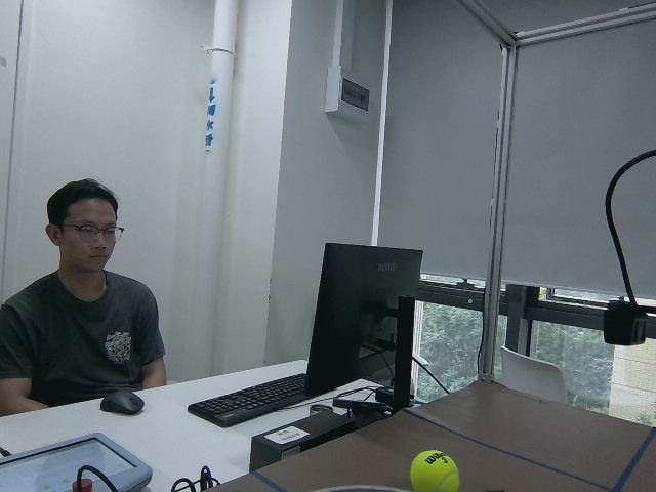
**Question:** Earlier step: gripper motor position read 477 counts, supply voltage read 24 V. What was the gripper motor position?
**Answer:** The gripper motor position was 477 counts.

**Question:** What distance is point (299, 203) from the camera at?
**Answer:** ~2.47 m

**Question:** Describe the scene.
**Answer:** A man in glasses and a dark T-shirt sits at a white desk with a monitor, keyboard and mouse. In front is a brown surface with blue lines and a tennis ball on it. Behind are white walls, a vertical pipe and windows with grey blinds partly lowered.

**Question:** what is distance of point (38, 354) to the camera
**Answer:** ~1.35 m

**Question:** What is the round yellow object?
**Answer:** It is a tennis ball.

